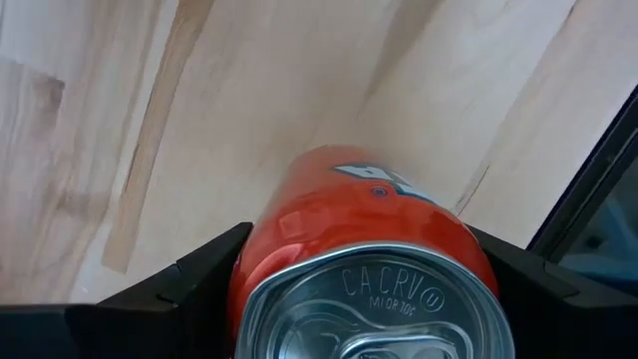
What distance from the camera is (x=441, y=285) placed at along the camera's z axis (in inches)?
2.43

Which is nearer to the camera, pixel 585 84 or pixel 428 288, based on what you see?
pixel 428 288

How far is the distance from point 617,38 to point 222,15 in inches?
7.68

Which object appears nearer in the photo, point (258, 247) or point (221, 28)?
point (258, 247)

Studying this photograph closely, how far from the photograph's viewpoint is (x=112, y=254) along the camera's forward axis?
0.199 metres

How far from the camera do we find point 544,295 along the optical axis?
0.063 m

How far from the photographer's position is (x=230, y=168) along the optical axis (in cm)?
18.2

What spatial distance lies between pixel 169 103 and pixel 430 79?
0.138 metres

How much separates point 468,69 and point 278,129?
0.337 ft

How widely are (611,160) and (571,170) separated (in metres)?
0.021

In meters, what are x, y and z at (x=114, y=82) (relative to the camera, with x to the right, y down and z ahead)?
(-0.110, -0.053, 0.170)

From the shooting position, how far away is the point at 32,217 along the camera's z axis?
193mm

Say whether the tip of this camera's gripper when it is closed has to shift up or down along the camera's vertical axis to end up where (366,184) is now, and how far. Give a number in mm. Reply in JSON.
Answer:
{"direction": "up", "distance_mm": 18}

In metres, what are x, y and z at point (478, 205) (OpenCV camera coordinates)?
(0.090, 0.014, 0.184)

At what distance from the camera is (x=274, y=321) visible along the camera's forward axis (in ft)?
0.203

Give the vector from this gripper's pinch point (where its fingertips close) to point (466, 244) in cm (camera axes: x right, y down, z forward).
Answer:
(2.1, -0.6, -4.2)

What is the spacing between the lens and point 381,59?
163 mm

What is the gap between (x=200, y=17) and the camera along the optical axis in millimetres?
160

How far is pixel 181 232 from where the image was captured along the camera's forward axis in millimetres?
194

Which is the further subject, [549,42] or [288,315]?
[549,42]

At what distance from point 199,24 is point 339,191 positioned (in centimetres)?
13.7

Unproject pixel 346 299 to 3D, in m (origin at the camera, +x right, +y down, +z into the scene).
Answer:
(0.005, 0.022, 0.062)

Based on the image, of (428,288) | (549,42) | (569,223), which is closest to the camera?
(428,288)

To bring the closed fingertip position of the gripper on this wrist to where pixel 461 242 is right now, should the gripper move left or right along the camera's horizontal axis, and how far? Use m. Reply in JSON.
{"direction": "right", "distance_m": 0.019}

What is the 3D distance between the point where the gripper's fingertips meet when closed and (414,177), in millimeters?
85

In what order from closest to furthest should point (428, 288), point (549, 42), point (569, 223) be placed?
point (428, 288) < point (549, 42) < point (569, 223)
